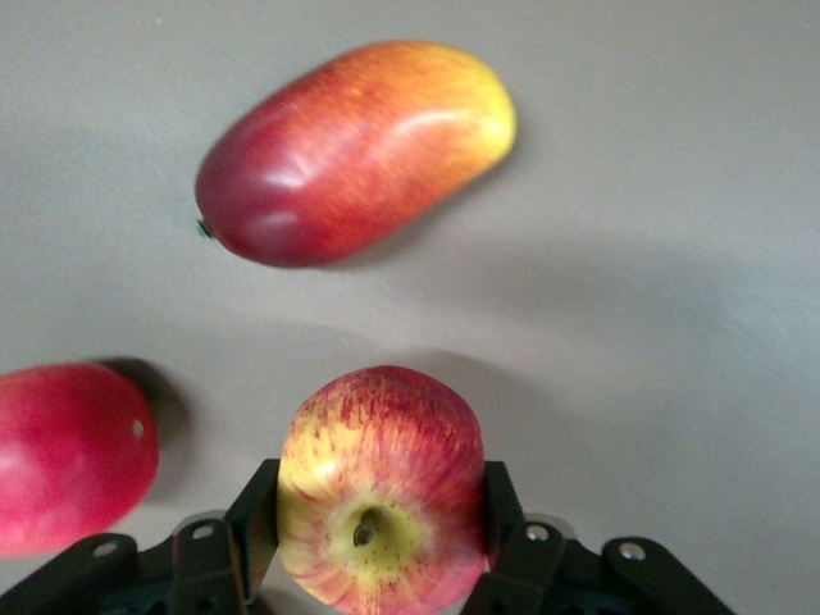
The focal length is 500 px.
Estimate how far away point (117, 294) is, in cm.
23.3
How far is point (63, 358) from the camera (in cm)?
23.8
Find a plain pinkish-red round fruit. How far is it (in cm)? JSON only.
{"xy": [64, 454], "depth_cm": 18.1}
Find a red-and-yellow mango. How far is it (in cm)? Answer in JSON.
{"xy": [352, 146], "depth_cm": 16.3}
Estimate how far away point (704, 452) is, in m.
0.223
